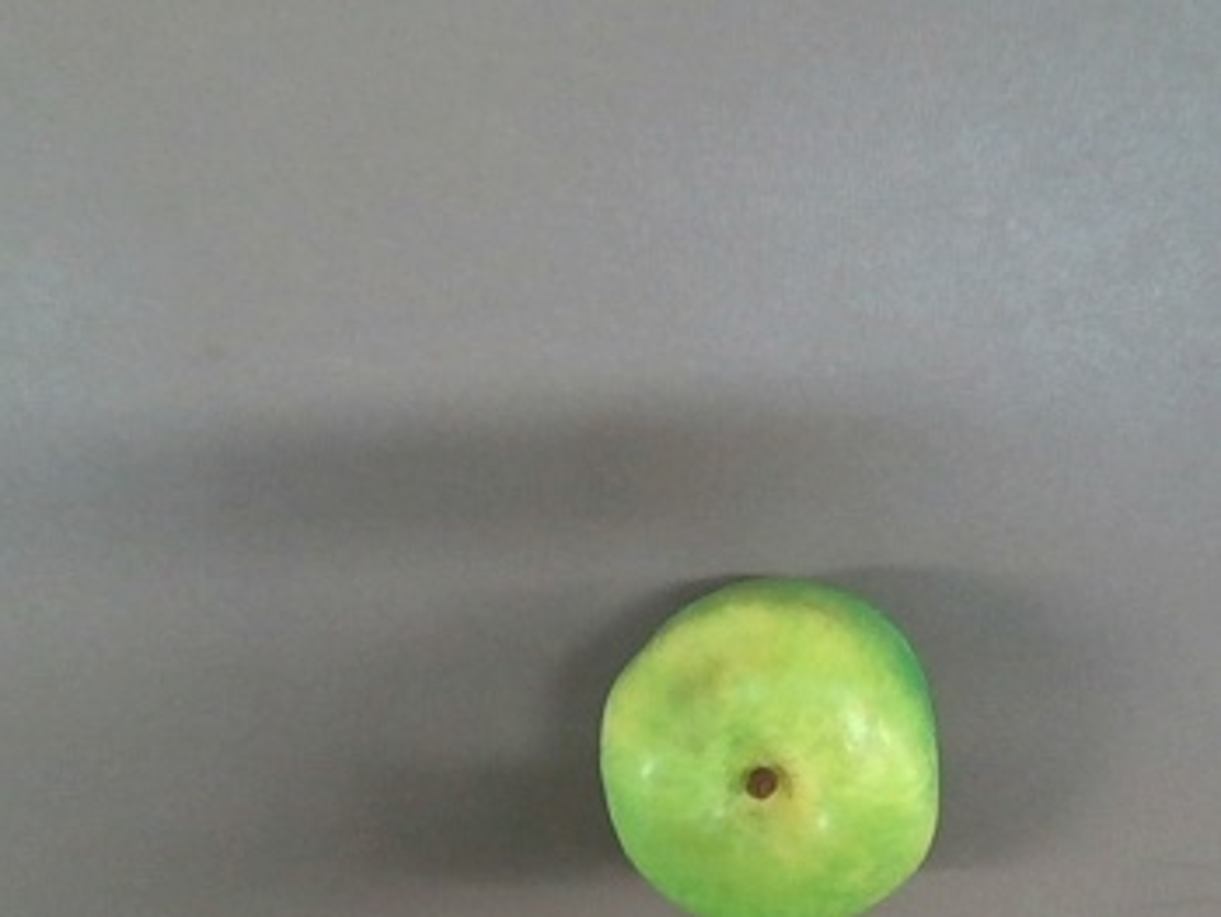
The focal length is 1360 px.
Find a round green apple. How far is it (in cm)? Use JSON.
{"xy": [765, 730], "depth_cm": 28.7}
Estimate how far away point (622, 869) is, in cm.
36.3
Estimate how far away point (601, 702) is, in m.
0.353
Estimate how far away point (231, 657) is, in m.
0.353
